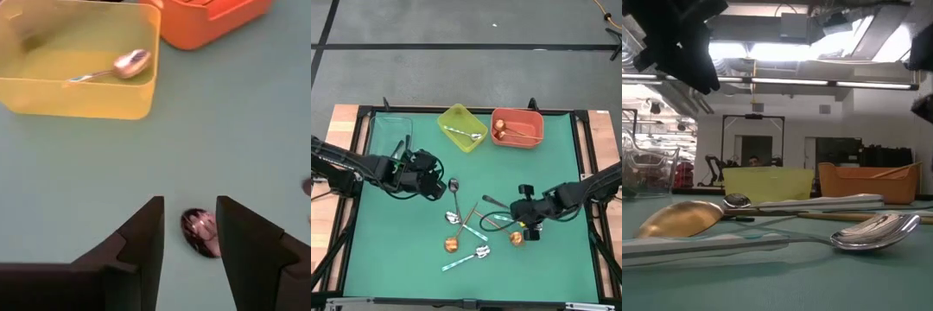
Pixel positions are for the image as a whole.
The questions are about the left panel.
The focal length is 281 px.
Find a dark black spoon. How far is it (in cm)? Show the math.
Location: (200, 233)
Edge pixels: (196, 208), (203, 254)
Size in the image = sqrt((203 - 196)**2 + (254 - 208)**2) = 47 px
Real size ~ 4.1 cm
Distance = focal length * real size / size in the image = 281 * 4.1 / 47 = 24.5 cm
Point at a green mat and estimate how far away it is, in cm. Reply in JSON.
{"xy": [274, 112], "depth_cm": 33.8}
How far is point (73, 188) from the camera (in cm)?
28.6
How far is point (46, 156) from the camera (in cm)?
30.2
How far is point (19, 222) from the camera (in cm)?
26.8
